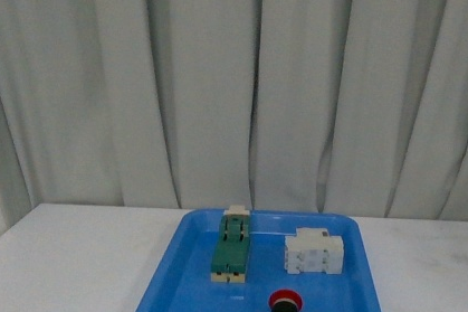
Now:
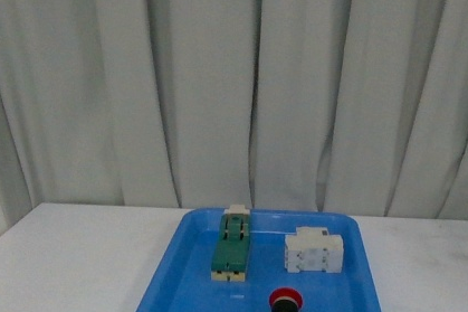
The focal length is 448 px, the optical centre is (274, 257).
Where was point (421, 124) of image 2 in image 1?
[422, 125]
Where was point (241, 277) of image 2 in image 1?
[241, 279]
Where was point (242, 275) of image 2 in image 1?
[242, 276]
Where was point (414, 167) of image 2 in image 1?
[415, 168]
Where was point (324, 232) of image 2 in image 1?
[324, 233]
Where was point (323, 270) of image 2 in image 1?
[323, 271]
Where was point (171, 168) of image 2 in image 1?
[171, 168]
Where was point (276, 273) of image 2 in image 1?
[276, 274]
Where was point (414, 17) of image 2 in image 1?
[415, 17]
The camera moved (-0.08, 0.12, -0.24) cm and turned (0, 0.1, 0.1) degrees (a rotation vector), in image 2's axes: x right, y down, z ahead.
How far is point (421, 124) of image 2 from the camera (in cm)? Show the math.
Match in image 1: (422, 125)
Lens distortion: small
Without the rotation = (422, 125) rotated by (0, -0.1, -0.1) degrees = (421, 125)
Parallax in y = 125 - 124 = 1 px, too small to triangulate
Estimated depth: about 66.0 cm
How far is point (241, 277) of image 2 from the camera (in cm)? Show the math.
Match in image 1: (241, 279)
Lens distortion: small
Without the rotation = (241, 279) rotated by (0, -0.1, -0.1) degrees = (240, 279)
Parallax in y = 279 - 277 = 2 px, too small to triangulate
Estimated depth: about 57.8 cm
